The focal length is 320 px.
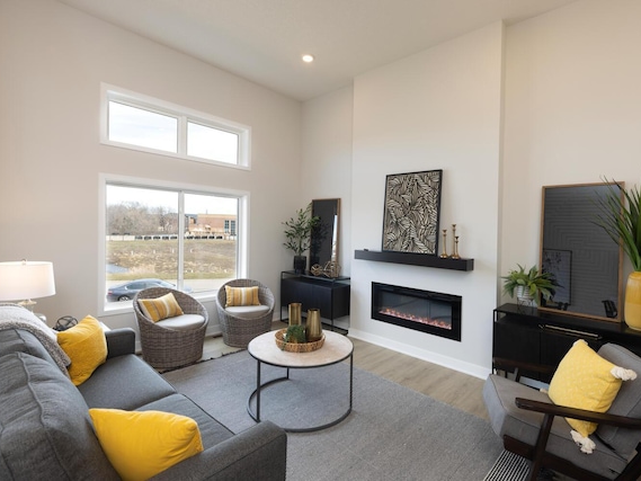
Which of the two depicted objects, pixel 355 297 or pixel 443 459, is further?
pixel 355 297

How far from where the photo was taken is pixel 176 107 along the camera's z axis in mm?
4244

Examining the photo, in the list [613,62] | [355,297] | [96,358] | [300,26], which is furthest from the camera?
[355,297]

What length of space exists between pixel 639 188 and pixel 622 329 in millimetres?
1225

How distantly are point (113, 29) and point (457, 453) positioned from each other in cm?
526

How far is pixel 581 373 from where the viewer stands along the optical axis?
1.83 metres

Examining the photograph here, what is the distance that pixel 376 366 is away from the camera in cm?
361

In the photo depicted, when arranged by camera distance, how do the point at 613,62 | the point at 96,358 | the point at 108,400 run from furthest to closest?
the point at 613,62
the point at 96,358
the point at 108,400

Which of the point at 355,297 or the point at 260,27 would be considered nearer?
the point at 260,27

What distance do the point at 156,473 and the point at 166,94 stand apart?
425 centimetres

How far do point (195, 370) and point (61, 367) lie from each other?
161 cm

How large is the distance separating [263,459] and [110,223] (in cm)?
361

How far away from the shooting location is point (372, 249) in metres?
4.39

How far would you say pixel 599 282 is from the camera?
2812mm

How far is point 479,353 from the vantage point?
345cm

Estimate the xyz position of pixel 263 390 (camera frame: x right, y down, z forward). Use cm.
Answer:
(-53, 140, 303)

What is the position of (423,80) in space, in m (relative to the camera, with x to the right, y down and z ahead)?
(1.26, -1.97, 3.93)

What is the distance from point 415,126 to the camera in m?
4.00

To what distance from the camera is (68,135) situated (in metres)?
3.45

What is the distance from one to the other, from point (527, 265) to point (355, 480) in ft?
8.61

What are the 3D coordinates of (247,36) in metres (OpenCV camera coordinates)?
(-0.85, -2.38, 3.80)

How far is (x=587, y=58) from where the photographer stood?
296 centimetres

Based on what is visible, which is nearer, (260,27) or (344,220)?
(260,27)
